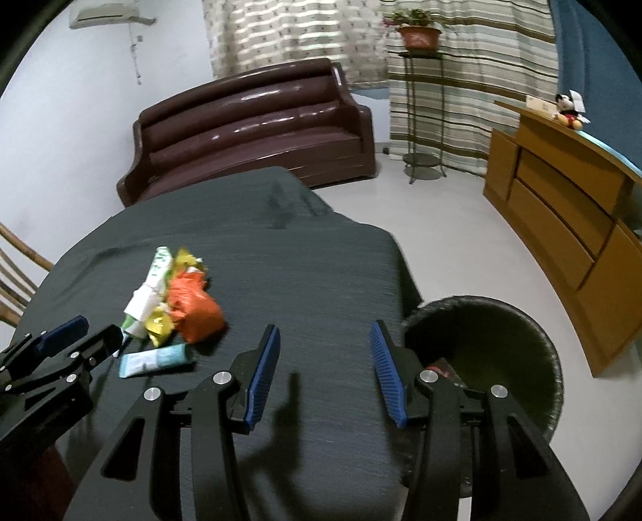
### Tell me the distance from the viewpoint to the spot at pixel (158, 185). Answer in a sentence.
The spot at pixel (158, 185) is at a depth of 140.0 centimeters.

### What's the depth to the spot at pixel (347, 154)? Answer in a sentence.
The depth of the spot at pixel (347, 154) is 151.0 centimeters.

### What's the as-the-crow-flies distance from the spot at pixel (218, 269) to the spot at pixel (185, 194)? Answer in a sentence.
The spot at pixel (218, 269) and the spot at pixel (185, 194) sit about 33.0 centimeters from each other.

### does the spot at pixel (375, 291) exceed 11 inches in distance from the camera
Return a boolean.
False

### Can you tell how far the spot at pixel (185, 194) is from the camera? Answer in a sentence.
The spot at pixel (185, 194) appears at a camera distance of 44.3 centimeters.

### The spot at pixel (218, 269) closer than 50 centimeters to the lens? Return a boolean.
True

